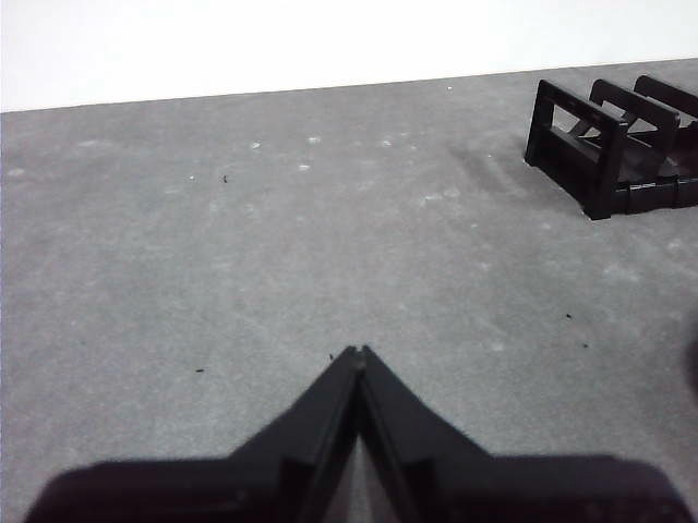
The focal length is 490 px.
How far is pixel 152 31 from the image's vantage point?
0.646 m

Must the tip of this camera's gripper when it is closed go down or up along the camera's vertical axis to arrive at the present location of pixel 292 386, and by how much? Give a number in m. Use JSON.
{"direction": "down", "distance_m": 0.037}

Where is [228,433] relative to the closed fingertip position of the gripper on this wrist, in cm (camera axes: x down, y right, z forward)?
(5.3, -6.3, 11.8)

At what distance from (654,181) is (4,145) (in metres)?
0.662

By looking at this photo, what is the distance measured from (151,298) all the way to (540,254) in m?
0.271

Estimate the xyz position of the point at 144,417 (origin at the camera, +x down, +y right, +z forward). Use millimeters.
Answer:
(78, -107, 250)

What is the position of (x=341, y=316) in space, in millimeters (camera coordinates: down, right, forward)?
(34, -10, 307)

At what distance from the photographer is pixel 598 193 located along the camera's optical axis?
15.14 inches

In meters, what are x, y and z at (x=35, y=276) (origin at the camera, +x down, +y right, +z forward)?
(0.010, -0.227, 0.352)

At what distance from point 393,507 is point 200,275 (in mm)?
292

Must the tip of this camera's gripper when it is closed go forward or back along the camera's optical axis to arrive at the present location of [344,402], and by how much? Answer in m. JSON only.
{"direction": "back", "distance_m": 0.024}

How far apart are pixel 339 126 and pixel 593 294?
362 mm

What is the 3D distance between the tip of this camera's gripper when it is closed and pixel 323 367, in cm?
15.4

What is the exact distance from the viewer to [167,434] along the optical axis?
241 millimetres

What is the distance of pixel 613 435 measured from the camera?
23.4 cm

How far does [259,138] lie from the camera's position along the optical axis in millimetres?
559

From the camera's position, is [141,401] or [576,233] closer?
[141,401]

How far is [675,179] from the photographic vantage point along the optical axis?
39.5 centimetres

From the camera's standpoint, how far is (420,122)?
58.7cm

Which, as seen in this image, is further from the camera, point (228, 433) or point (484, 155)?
point (484, 155)

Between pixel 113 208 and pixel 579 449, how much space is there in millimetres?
397

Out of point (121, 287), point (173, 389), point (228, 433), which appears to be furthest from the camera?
point (121, 287)

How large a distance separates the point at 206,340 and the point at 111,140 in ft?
1.248

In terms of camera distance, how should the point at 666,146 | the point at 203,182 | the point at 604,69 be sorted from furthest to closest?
the point at 604,69
the point at 203,182
the point at 666,146

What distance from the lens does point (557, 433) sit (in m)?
0.235

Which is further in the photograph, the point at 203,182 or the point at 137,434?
the point at 203,182

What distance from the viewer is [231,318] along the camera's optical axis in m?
0.309
